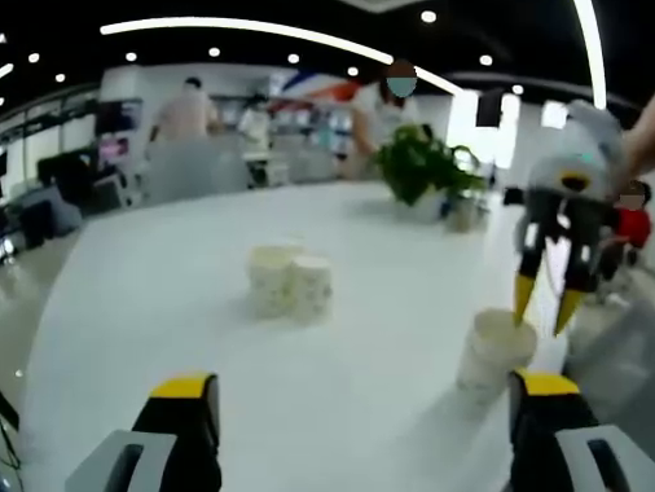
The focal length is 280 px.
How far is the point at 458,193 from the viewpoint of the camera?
793 mm

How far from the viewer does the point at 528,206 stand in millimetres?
205

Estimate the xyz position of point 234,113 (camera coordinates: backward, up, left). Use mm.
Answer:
(-4567, 2487, 1790)

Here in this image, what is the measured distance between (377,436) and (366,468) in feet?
0.120

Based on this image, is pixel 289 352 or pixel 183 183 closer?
pixel 289 352

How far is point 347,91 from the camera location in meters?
5.560

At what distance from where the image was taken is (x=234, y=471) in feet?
0.555

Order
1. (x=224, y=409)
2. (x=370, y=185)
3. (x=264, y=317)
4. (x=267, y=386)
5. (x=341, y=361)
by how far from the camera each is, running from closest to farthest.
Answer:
(x=224, y=409), (x=267, y=386), (x=341, y=361), (x=264, y=317), (x=370, y=185)

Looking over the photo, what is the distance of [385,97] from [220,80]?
4.248 metres

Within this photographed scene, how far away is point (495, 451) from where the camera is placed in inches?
6.92

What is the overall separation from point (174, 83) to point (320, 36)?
108.06 inches

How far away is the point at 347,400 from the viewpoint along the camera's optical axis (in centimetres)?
25.5

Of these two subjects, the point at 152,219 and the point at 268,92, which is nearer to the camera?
the point at 152,219

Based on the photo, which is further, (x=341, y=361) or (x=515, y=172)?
(x=515, y=172)

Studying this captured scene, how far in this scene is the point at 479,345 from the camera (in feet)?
0.660

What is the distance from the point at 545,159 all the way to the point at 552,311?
41.0cm

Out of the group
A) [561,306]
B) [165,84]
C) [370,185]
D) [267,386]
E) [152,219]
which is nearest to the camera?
[561,306]

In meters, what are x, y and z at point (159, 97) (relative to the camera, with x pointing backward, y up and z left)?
(-3.712, 2.630, 3.050)

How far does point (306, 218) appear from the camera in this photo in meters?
0.823

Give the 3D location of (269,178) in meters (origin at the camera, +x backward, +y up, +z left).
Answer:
(-2.698, 0.686, 0.589)

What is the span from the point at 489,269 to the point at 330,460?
544 mm

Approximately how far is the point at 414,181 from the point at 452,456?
0.740 metres

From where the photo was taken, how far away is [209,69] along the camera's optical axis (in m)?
3.995
